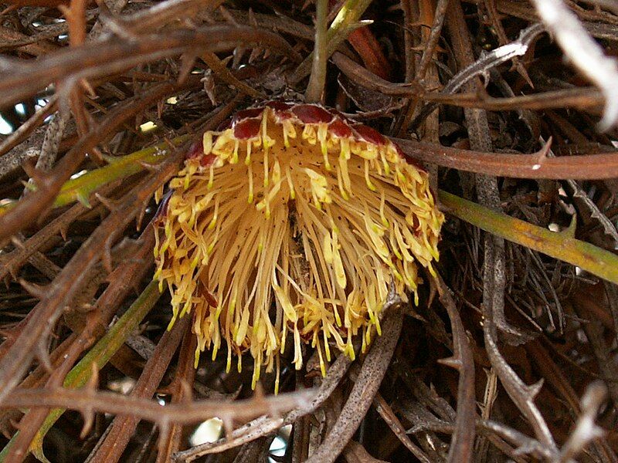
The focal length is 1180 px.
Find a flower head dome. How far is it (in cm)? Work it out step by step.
Pixel: (293, 234)
Edges: (161, 285), (426, 178)
Span in pixels = √((426 − 161)² + (285 − 178)²) = 286 px
Actual span ≈ 4.5 cm
Distance = focal length × actual span / span in pixels = 1180 × 4.5 / 286 = 18.6 cm
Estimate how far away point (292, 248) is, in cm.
20.2
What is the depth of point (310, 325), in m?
0.188
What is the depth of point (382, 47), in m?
0.198
